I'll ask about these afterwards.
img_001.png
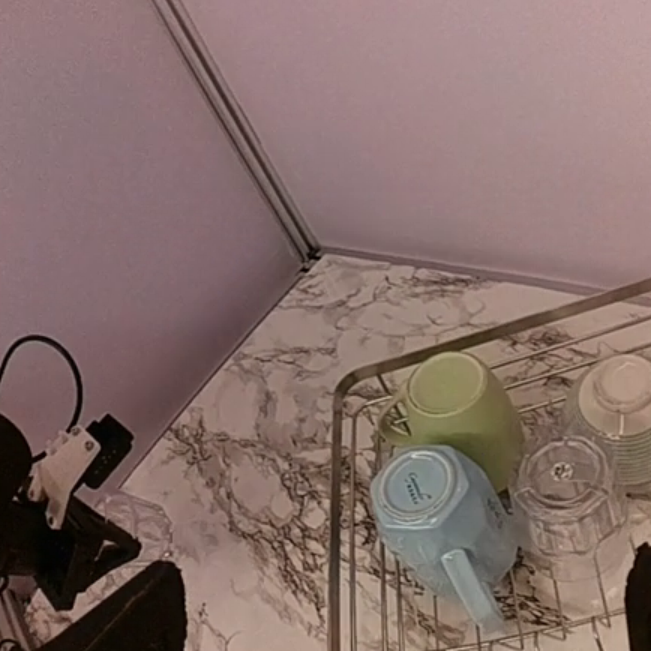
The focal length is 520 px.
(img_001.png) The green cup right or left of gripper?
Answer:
right
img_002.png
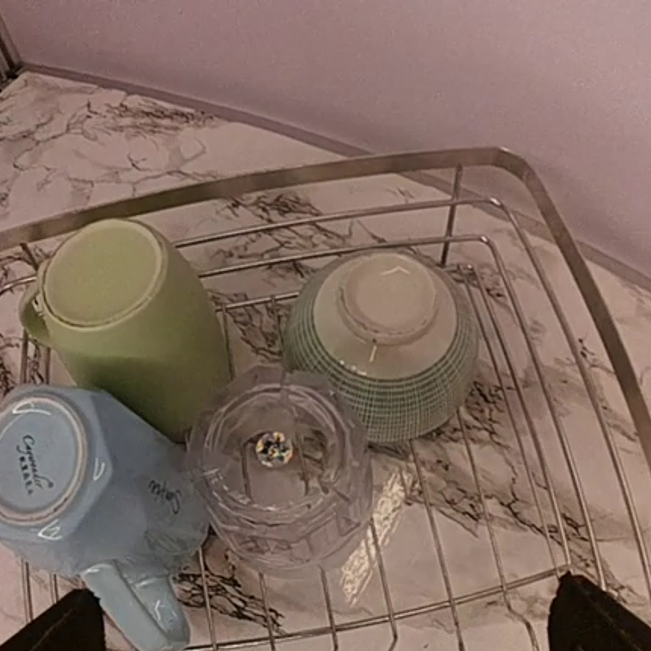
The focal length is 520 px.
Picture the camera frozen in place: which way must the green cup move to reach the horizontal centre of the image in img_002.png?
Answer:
right
